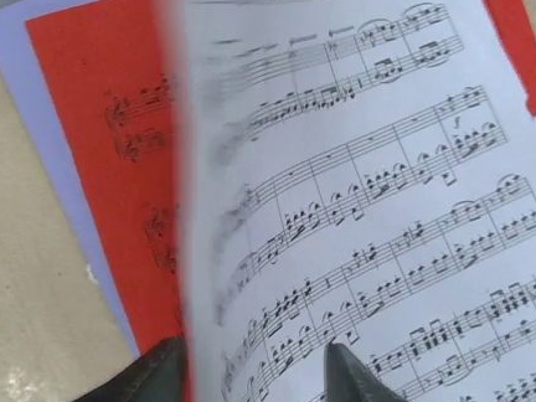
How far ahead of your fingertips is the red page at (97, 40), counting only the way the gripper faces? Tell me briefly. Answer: Approx. 14.4 centimetres.
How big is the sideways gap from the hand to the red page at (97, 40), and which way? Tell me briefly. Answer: 7.2 centimetres left, approximately.
